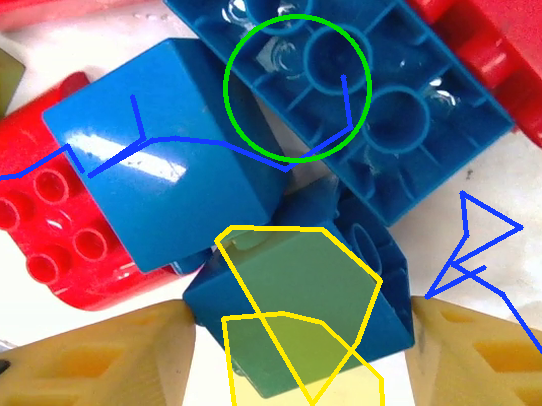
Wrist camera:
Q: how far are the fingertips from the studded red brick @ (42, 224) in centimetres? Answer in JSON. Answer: {"value_cm": 6.9}
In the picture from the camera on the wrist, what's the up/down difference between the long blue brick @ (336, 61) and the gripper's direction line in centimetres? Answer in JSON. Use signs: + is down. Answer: {"down_cm": -5.8}
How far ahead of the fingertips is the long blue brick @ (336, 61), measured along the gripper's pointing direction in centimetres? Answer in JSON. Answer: {"value_cm": 0.8}
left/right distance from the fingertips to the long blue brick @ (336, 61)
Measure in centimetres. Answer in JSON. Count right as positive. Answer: {"right_cm": 0.7}
